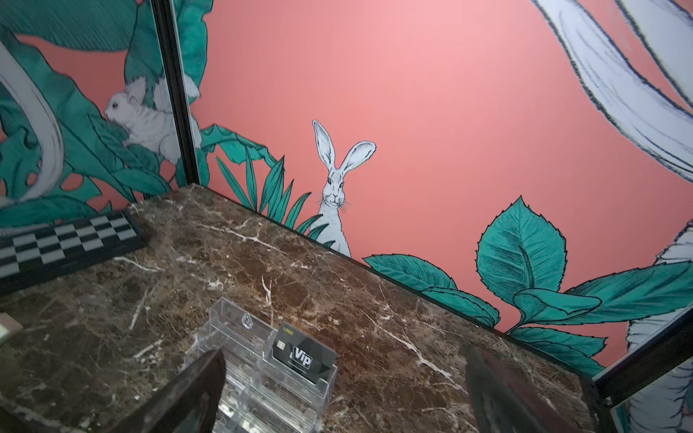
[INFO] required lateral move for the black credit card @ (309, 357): left
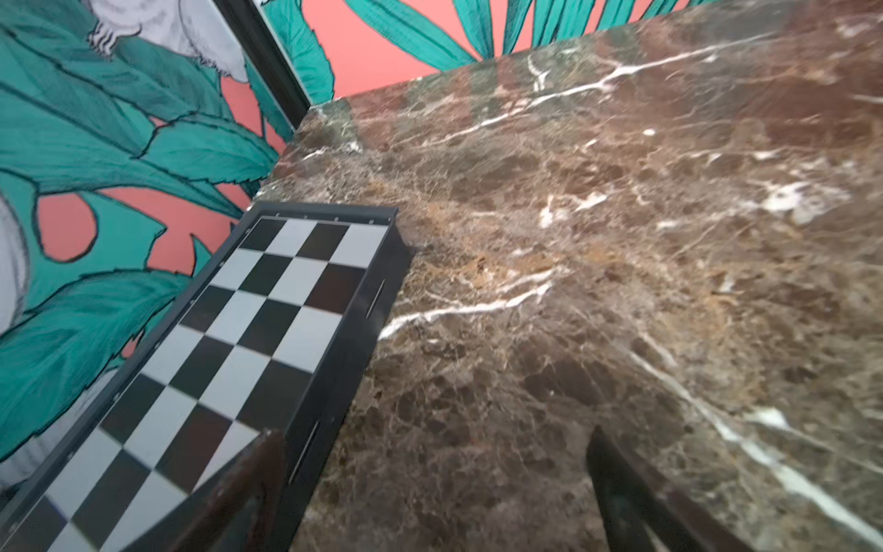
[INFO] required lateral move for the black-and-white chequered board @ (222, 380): left
